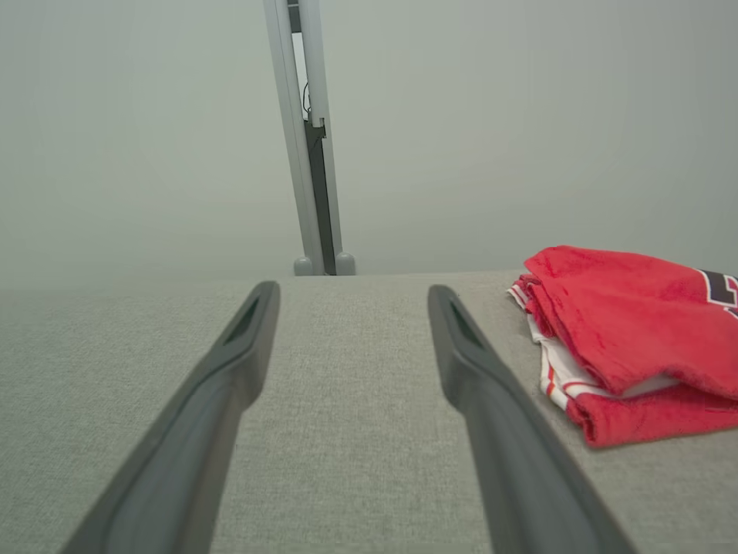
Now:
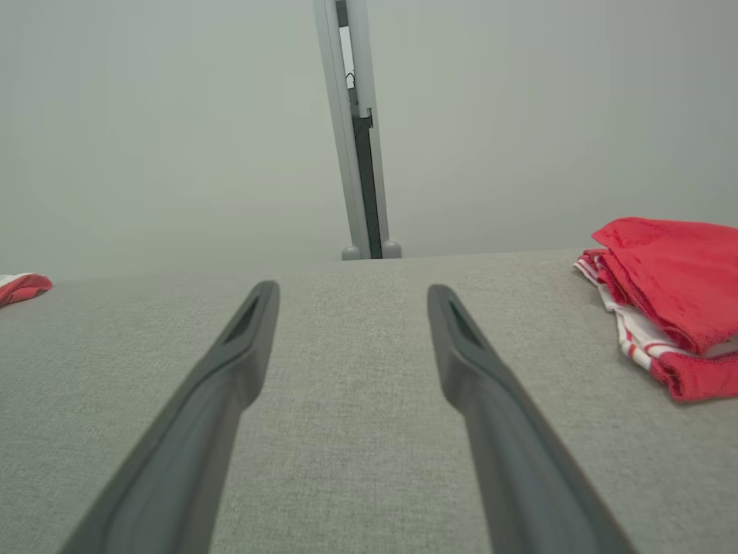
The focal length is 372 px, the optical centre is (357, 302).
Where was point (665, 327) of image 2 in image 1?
[584, 365]
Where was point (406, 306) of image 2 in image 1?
[335, 332]
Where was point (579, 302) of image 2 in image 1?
[508, 332]
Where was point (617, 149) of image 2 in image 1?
[564, 169]
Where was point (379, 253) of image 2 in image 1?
[333, 264]
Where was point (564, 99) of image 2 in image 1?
[513, 118]
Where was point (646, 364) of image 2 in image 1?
[563, 404]
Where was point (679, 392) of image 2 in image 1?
[592, 436]
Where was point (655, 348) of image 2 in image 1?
[573, 387]
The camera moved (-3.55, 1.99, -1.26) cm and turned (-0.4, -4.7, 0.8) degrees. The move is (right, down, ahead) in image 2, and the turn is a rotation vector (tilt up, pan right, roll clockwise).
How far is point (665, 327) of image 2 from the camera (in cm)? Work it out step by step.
In image 1: (584, 365)
Lens distortion: too large to triangulate
Depth: about 22.9 cm
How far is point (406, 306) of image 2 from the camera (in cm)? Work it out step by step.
In image 1: (335, 332)
Lens distortion: small
Corrected for the turn = (335, 332) rotated by (0.4, 4.7, -0.8) degrees = (366, 329)
Parallax in x = 366 - 406 = -40 px
Pixels from centre = 366 - 357 = 9 px
Depth = (focal length * move right - pixels from centre * move ahead) / parallax = (372 * (-3.55) - 9 * (-1.26)) / (-40) = (-1320.6 - (-11.34)) / (-40) = -1309.26 / (-40) = 32.7 cm
